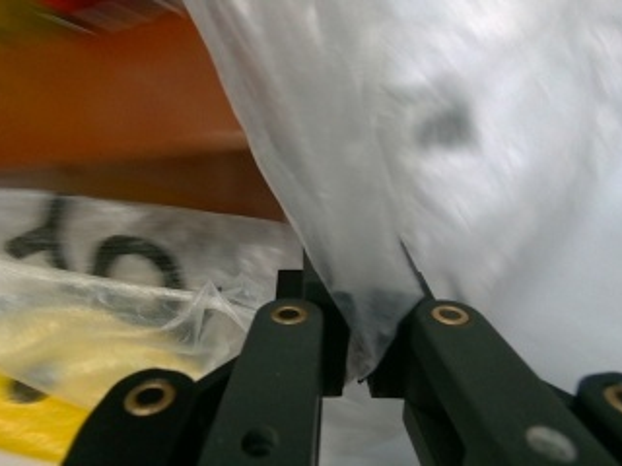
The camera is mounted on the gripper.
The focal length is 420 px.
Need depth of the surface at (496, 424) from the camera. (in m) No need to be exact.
0.05
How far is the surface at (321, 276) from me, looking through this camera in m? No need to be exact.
0.08
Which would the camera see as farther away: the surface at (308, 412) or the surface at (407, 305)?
surface at (407, 305)
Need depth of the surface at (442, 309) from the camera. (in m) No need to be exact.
0.08
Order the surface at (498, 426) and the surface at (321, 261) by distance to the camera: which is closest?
surface at (498, 426)
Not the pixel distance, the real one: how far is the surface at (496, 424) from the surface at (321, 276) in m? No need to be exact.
0.04
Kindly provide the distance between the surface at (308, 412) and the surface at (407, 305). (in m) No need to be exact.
0.04
